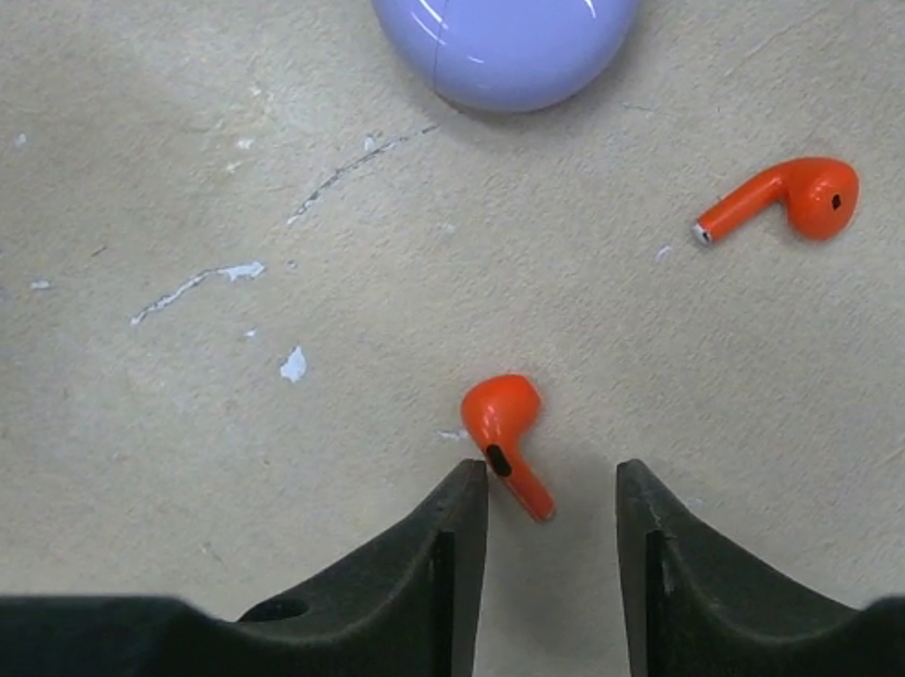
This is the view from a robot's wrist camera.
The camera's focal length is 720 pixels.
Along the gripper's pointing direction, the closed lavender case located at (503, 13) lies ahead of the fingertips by 4.7 cm.
